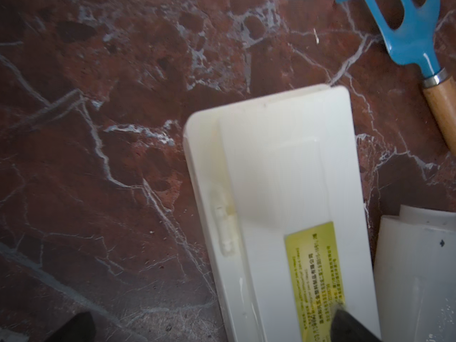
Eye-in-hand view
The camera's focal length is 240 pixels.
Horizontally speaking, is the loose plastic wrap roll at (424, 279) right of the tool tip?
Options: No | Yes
Yes
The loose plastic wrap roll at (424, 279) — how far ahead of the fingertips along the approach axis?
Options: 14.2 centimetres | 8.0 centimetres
8.0 centimetres
